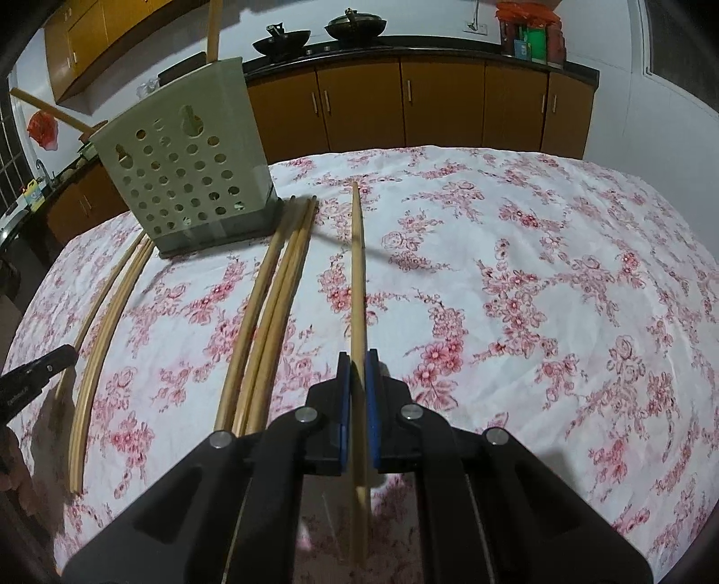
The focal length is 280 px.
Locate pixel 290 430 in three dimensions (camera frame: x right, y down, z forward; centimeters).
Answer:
(-1.8, 3.7, 6.7)

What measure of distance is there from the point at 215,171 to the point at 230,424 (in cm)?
16.7

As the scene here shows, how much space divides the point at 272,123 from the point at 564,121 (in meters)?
1.595

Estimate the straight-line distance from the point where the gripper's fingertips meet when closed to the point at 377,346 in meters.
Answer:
0.016

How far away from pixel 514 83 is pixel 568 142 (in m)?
0.523

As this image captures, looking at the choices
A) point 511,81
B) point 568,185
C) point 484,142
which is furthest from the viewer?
point 484,142

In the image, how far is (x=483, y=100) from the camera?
3.317 ft

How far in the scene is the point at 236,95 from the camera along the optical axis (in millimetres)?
139

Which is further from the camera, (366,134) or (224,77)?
(366,134)

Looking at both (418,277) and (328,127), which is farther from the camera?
(328,127)

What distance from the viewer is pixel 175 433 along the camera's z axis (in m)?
0.113

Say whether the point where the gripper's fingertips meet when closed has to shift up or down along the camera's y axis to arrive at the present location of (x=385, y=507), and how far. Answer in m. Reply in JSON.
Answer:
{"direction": "down", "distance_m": 0.051}

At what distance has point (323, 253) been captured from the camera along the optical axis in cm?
19.2

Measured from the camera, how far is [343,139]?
1.219 m

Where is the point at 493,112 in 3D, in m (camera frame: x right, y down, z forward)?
(0.687, -0.913, 1.051)

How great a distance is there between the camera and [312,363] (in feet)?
0.448

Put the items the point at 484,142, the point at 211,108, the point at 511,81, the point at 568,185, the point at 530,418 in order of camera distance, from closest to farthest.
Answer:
the point at 530,418 → the point at 211,108 → the point at 568,185 → the point at 511,81 → the point at 484,142

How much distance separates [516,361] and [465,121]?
1.416 metres

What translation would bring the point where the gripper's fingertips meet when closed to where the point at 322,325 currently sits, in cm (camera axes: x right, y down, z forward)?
(-2.0, -1.8, 2.2)

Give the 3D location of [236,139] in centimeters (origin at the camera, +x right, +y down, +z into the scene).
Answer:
(-8.2, -10.3, 15.3)

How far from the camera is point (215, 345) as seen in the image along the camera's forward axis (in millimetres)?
150

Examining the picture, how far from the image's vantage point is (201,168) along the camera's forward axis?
0.535 feet

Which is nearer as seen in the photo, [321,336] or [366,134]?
[321,336]

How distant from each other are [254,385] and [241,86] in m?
0.201

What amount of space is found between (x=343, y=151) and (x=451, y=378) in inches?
54.27

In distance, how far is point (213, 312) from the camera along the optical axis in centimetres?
16.6

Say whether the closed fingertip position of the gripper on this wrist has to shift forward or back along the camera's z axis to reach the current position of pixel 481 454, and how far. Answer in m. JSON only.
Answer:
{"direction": "back", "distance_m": 0.070}
